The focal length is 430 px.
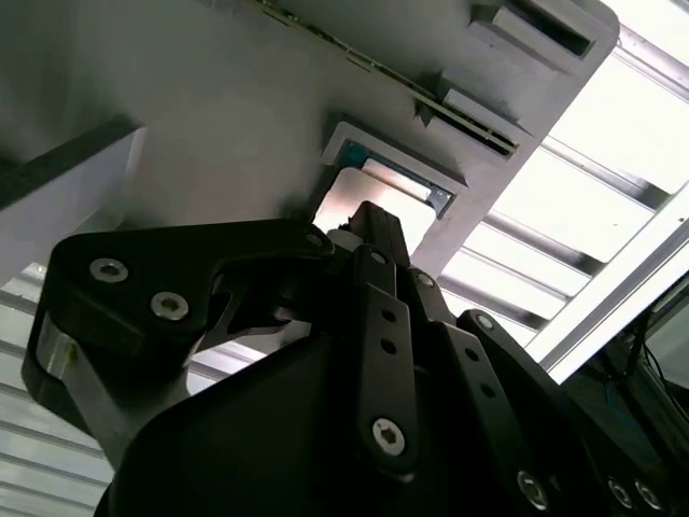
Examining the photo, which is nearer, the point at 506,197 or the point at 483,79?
the point at 483,79

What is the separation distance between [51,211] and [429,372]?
0.121 meters

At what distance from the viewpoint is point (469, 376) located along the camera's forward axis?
0.085 metres

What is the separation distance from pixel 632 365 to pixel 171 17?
1.080 metres

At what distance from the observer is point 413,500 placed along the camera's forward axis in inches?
2.40

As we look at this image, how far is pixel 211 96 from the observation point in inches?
6.44

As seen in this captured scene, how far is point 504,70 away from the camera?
0.153 meters

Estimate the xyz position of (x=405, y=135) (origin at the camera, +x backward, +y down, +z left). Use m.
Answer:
(-0.168, -0.048, -0.025)

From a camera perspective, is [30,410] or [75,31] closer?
[75,31]

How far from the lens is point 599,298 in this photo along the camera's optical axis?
0.214 meters

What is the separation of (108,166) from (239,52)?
64 mm

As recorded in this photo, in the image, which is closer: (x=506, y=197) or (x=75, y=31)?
(x=75, y=31)

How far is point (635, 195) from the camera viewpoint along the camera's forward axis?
0.185 m

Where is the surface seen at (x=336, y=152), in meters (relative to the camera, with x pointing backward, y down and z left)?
(-0.161, -0.039, 0.002)

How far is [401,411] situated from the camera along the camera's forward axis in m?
0.068

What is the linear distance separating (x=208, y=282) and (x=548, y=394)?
0.079 metres

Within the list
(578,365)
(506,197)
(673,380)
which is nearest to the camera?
(506,197)

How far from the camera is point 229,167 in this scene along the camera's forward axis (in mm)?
178

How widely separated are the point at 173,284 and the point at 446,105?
4.10 inches

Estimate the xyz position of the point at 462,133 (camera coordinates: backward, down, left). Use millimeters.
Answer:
(-144, -42, -40)

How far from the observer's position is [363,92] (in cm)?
16.0

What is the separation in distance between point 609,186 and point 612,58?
53 millimetres

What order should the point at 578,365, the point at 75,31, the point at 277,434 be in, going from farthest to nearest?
the point at 578,365 → the point at 75,31 → the point at 277,434
